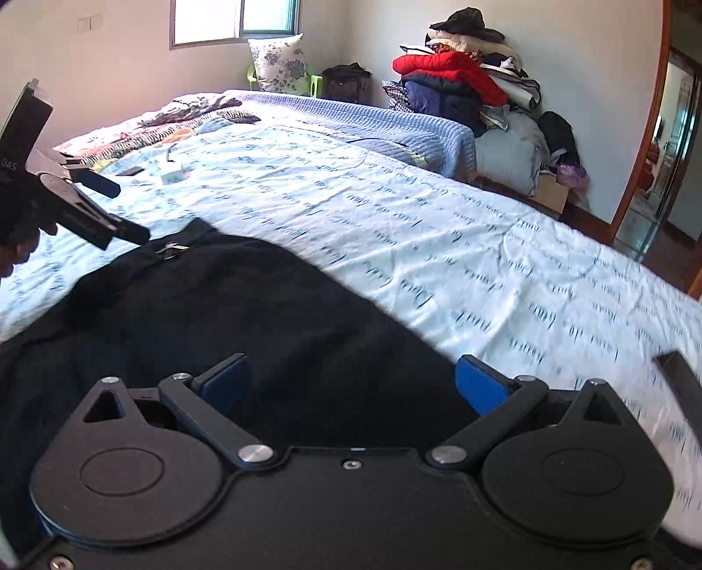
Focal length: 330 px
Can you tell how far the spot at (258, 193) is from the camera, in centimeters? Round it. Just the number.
46
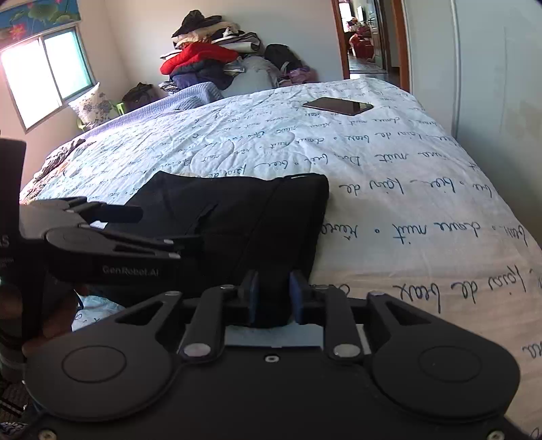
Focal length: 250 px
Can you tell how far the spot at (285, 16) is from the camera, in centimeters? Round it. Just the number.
192
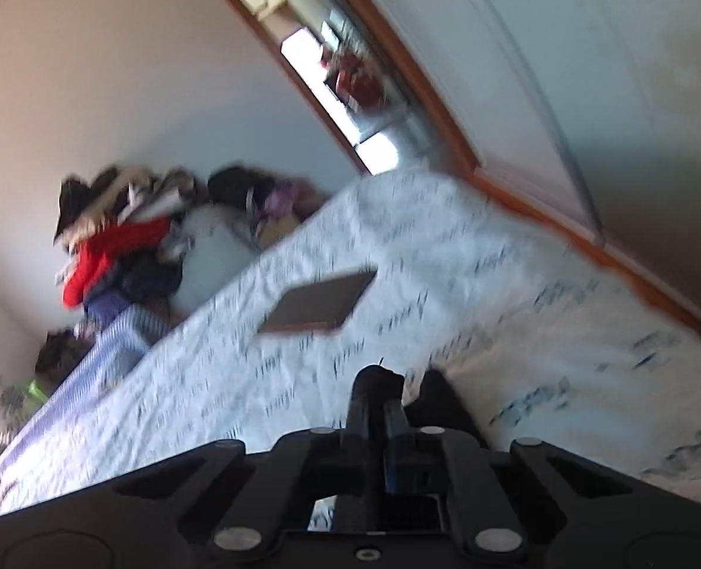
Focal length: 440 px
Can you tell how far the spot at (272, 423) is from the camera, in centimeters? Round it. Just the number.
34
